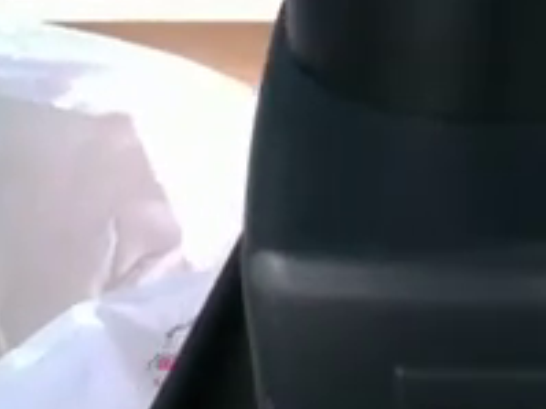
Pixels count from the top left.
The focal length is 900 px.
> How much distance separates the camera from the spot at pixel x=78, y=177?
roughly 19.9 inches
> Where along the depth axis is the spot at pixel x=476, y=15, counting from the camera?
roughly 2.4 inches
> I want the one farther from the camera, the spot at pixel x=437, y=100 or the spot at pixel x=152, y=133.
the spot at pixel x=152, y=133
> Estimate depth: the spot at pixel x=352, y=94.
roughly 2.7 inches
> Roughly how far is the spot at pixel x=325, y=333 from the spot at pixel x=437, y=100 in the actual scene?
roughly 0.8 inches
